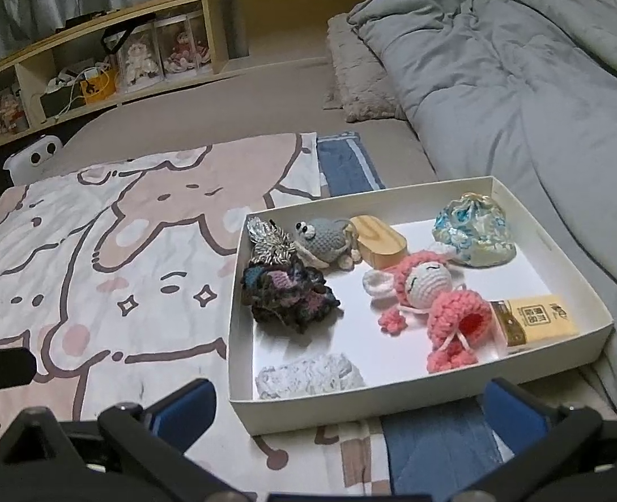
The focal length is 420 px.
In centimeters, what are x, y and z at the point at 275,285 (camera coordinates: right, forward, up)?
(-2.9, 36.8, -3.0)

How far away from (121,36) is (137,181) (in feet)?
2.469

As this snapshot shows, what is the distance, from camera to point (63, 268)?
542 millimetres

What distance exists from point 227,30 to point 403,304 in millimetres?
1341

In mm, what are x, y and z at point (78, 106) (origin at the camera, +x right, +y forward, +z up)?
(-807, 1251, 506)

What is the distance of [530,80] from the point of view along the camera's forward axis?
0.571 meters

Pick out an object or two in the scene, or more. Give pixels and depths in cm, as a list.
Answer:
- silver ornament [268,239]: 47.2 cm
- white shallow box [549,361]: 28.6 cm
- blue-white pouch [475,233]: 42.6 cm
- grey crochet toy [322,239]: 43.8 cm
- wooden block [382,241]: 45.2 cm
- yellow packet [537,324]: 31.5 cm

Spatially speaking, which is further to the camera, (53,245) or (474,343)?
(53,245)

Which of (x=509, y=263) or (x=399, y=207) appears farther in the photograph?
(x=399, y=207)

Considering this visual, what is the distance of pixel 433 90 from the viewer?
683mm

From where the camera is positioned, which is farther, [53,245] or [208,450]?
[53,245]

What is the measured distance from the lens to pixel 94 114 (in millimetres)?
1261

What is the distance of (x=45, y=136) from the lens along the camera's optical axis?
1.189 meters

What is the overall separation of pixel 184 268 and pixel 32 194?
51.8cm

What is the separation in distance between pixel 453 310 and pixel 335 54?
0.828 meters

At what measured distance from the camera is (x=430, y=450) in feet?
0.908

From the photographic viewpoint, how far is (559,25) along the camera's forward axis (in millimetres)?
641

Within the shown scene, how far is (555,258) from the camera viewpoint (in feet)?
1.201
